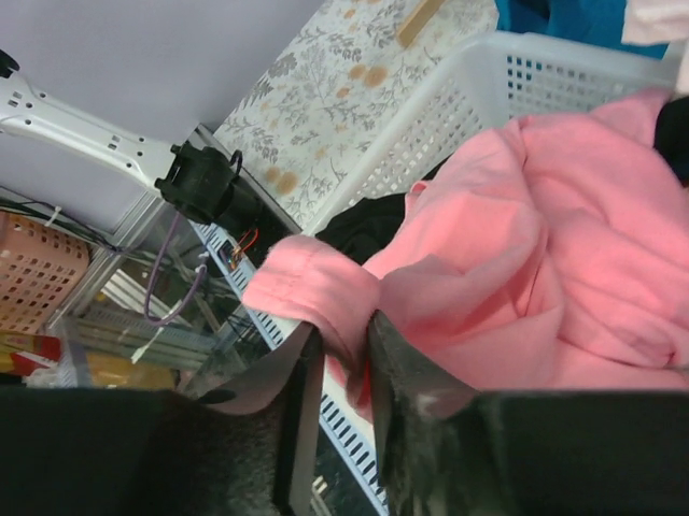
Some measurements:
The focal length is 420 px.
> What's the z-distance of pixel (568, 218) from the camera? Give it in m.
approx. 0.248 meters
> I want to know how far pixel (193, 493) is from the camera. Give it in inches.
approx. 1.2 inches
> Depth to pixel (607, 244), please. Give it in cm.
approx. 22.7 centimeters
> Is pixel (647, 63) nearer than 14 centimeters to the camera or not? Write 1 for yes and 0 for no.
0
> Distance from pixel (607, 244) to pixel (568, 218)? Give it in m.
approx. 0.029 meters
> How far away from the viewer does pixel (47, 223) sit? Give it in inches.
approx. 29.0 inches
